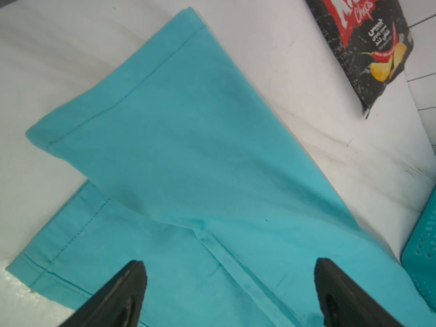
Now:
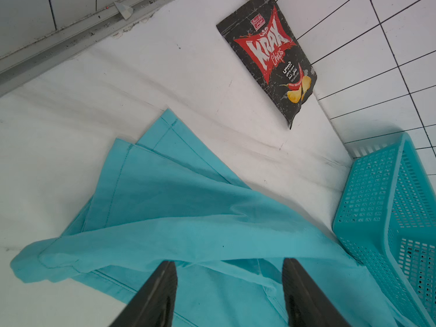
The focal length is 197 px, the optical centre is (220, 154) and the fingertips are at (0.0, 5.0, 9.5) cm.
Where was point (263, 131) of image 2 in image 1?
[328, 118]
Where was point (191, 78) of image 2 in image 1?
[237, 28]
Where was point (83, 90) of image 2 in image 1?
[80, 30]
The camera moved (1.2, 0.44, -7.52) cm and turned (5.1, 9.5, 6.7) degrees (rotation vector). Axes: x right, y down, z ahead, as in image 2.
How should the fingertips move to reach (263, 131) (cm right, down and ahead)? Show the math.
Same point in image 1: (328, 118)
Lens distortion: small
Without the rotation = (328, 118) rotated by (-5.1, -9.5, -6.7) degrees = (284, 128)
Disparity in x = 284 - 263 = 21 px
Pixels from centre = 284 - 220 = 64 px
Depth = (focal length × move right - pixels from centre × move ahead) / disparity = (197 × 1.2 - 64 × (-7.52)) / 21 = (236.4 - (-481.28)) / 21 = 717.68 / 21 = 34.2 cm
Right of the camera ≈ 7.5 cm
Down from the camera ≈ -3.7 cm
From the fingertips = (right, down, depth) - fingertips = (7.5, -3.7, 34.2) - (0.0, 5.0, 9.5) = (7.5, -8.7, 24.7) cm
Between the fingers? no
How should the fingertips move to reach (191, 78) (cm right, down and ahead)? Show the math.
Same point in image 1: (237, 28)
Lens distortion: small
Without the rotation = (237, 28) rotated by (-5.1, -9.5, -6.7) degrees = (191, 52)
Disparity in y = 52 - 78 = -26 px
Pixels from centre = 52 - 154 = -102 px
Depth = (focal length × move down - pixels from centre × move ahead) / disparity = (197 × 0.44 - (-102) × (-7.52)) / (-26) = (86.68 - 767.04) / (-26) = -680.36 / (-26) = 26.2 cm
Right of the camera ≈ -3.8 cm
Down from the camera ≈ -9.6 cm
From the fingertips = (right, down, depth) - fingertips = (-3.8, -9.6, 26.2) - (0.0, 5.0, 9.5) = (-3.8, -14.6, 16.7) cm
Between the fingers? no
